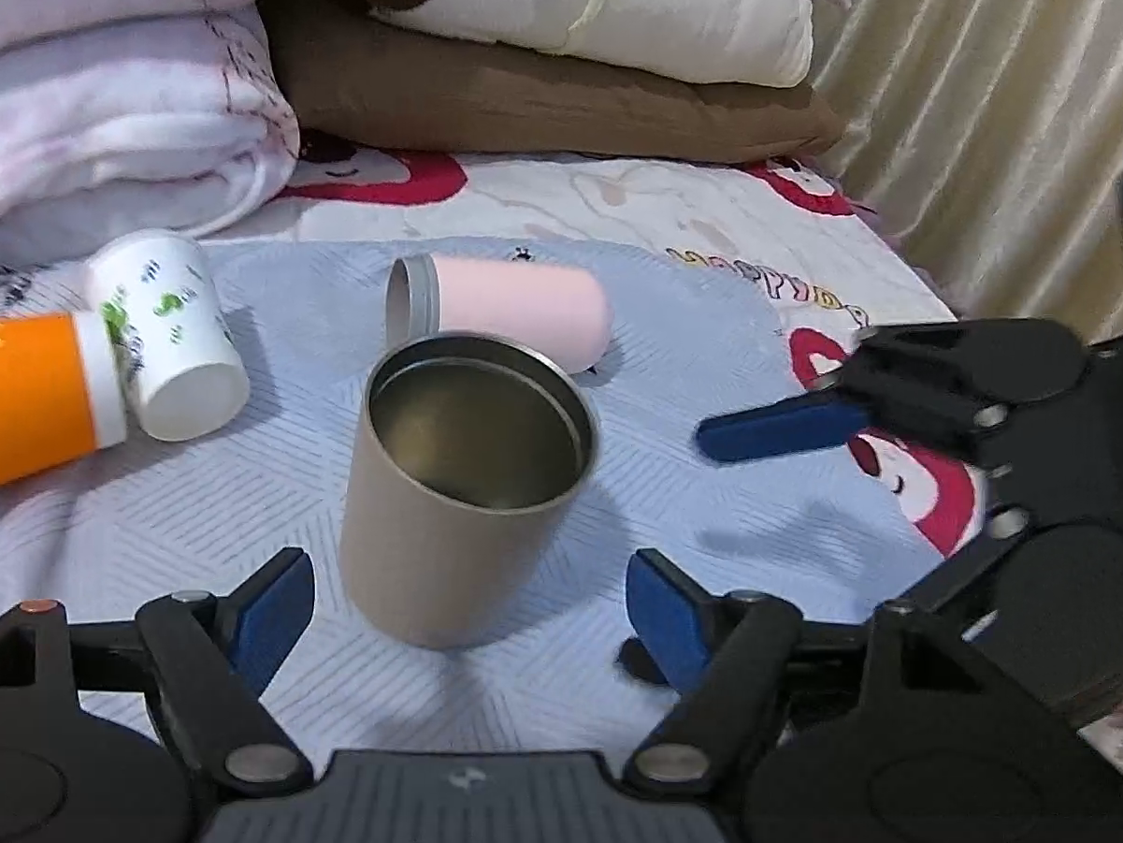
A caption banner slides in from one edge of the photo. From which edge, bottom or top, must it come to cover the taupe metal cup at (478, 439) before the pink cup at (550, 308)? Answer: bottom
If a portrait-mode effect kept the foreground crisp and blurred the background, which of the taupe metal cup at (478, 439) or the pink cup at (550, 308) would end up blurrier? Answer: the pink cup
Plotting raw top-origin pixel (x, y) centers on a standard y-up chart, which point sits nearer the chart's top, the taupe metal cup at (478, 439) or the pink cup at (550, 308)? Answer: the taupe metal cup
